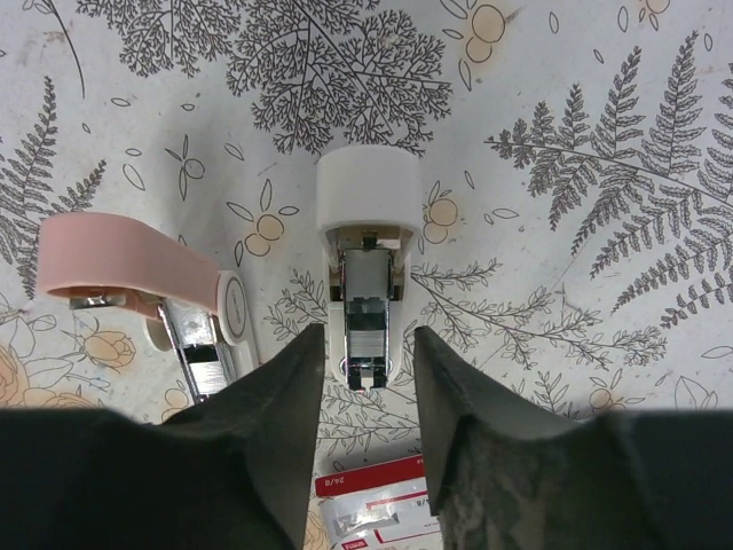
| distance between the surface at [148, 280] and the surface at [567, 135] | 0.135 m |
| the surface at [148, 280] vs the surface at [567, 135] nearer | the surface at [148, 280] |
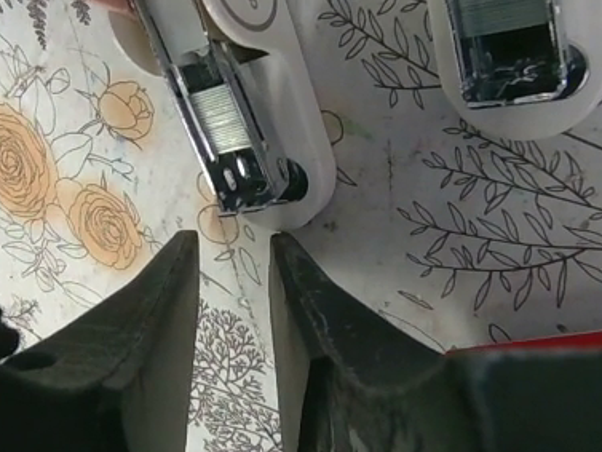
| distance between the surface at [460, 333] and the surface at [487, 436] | 0.110 m |
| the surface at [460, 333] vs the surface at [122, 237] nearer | the surface at [460, 333] |
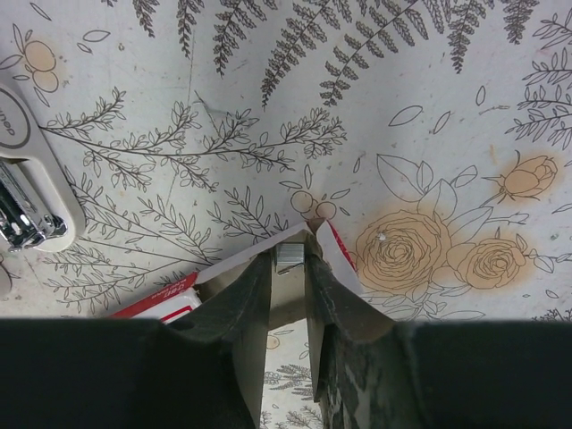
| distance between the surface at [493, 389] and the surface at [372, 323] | 0.046 m |
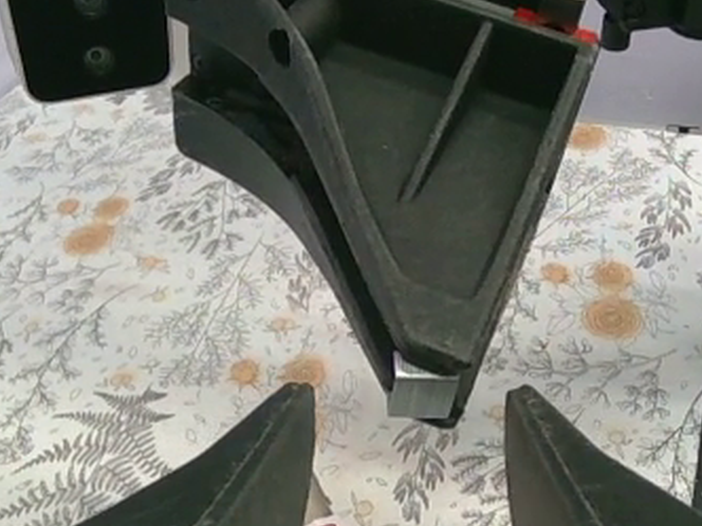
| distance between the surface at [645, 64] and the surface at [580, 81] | 0.613 m |
